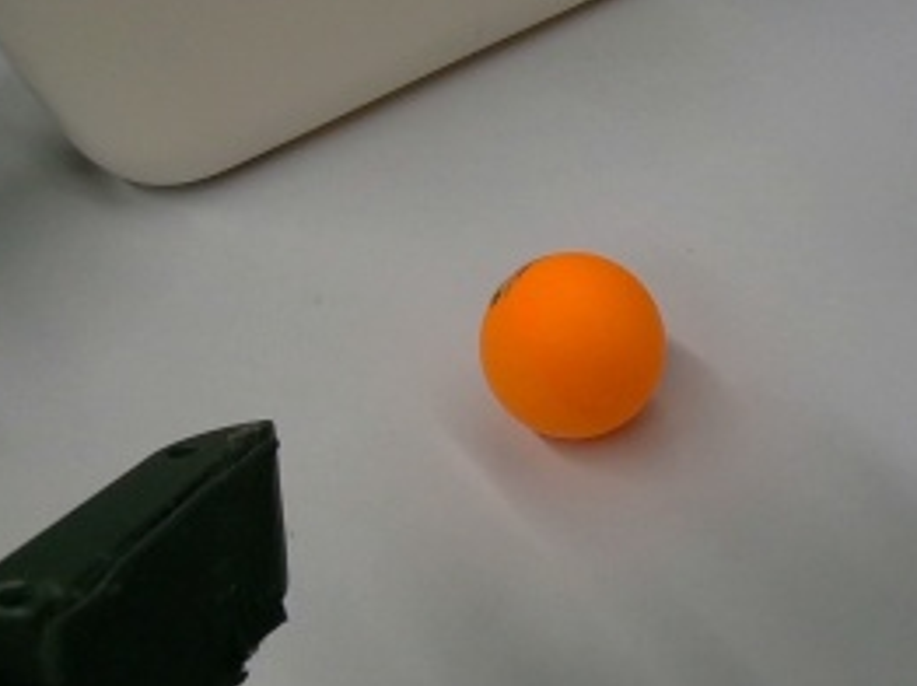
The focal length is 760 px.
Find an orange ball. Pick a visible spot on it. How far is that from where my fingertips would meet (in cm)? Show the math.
Where the fingertips would meet: at (636, 432), depth ≈ 11.2 cm
Orange ball: at (575, 327), depth ≈ 15.1 cm
Forward = object depth − fingertip depth = 15.1 − 11.2 = 3.9 cm
Right of the fingertips ≈ -0.9 cm
Down from the fingertips ≈ -1.9 cm
Distance = √(forward² + right² + down²) = √(3.9² + (-0.9)² + (-1.9)²) = 4.4 cm
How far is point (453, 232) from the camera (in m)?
0.227
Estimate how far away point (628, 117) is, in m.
0.257
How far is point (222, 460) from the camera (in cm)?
6.7
